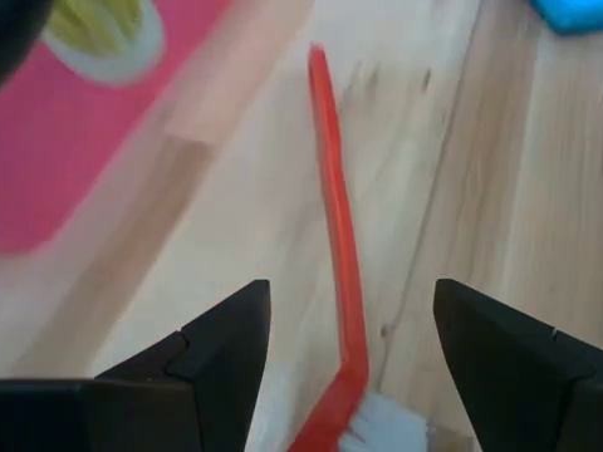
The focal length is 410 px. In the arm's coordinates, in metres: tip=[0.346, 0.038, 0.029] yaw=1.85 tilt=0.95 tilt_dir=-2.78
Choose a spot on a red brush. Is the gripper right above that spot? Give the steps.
Red brush: pixel (341, 251)
Spot straight below the gripper: (360, 345)
Error right in the picture ≈ -0.005 m
Error up in the picture ≈ 0.037 m
Picture right, in the arm's axes = (cos(yaw), sin(yaw)) = (cos(1.85), sin(1.85)) = (-0.276, 0.961)
Picture up, in the arm's axes = (-sin(yaw), cos(yaw)) = (-0.961, -0.276)
Move = error right × picture right + error up × picture up = -0.005 × (-0.276, 0.961) + 0.037 × (-0.961, -0.276) = (-0.034, -0.015) m
Goal = tip + move = (0.346, 0.038) + (-0.034, -0.015) = (0.312, 0.023) m
Distance to move = √((-0.034)² + (-0.015)²) = 0.037 m
Lined up (within 0.02 m)? 0.037 ≥ 0.02, so no
